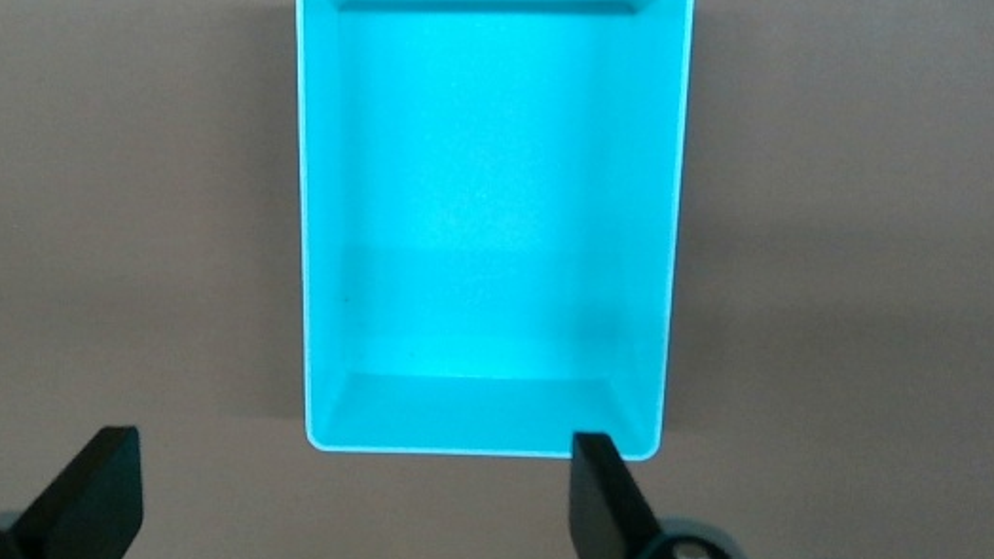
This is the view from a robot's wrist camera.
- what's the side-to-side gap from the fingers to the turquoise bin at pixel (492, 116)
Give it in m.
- right: 0.076 m
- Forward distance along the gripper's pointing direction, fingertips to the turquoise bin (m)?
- 0.401 m
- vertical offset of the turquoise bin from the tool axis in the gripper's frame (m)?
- up: 0.063 m
